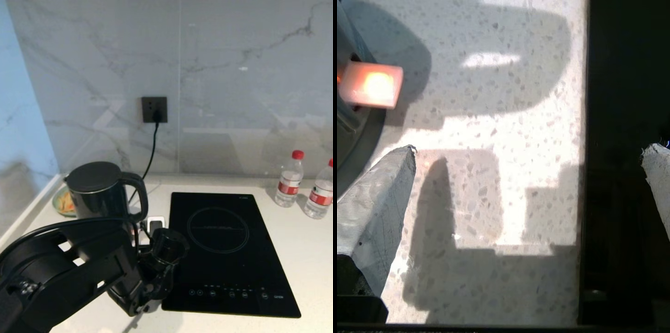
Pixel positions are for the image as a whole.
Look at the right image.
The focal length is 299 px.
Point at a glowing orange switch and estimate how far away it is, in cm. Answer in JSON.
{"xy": [371, 85], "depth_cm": 12.2}
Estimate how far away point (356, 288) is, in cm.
7.3
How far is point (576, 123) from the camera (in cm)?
16.4
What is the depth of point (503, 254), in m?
0.140
